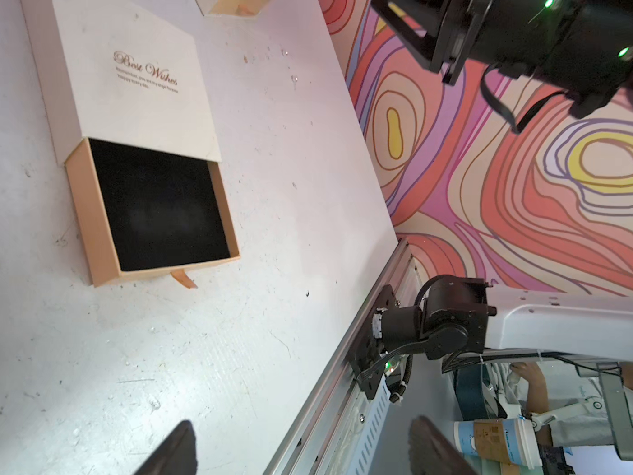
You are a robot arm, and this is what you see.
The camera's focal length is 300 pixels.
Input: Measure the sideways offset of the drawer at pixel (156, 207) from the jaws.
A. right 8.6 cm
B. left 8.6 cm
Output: B. left 8.6 cm
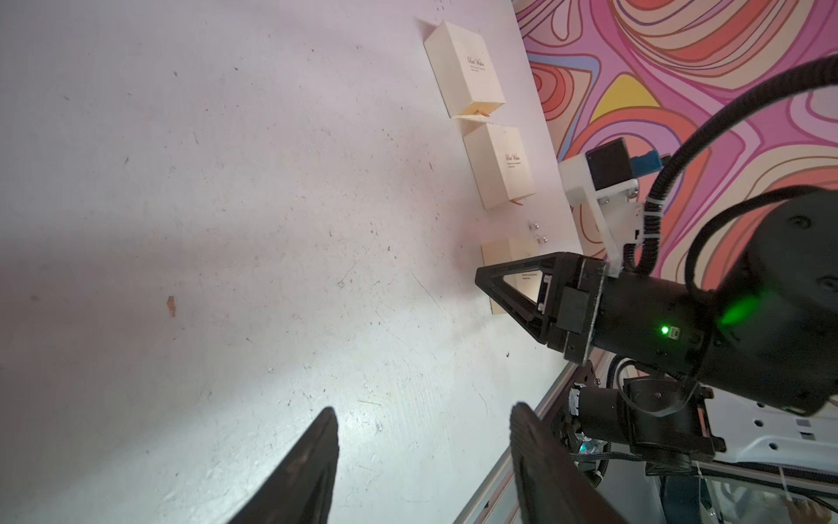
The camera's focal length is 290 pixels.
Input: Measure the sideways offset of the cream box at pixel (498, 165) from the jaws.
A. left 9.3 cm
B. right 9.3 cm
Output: B. right 9.3 cm
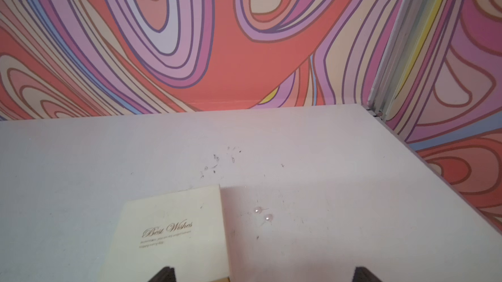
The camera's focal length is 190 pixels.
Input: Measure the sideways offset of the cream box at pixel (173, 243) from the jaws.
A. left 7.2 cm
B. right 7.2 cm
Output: A. left 7.2 cm
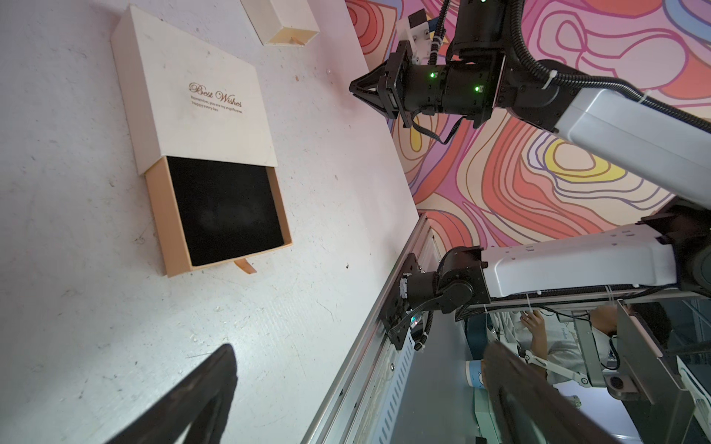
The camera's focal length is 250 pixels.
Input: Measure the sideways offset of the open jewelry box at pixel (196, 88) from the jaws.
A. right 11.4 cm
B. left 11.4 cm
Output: B. left 11.4 cm
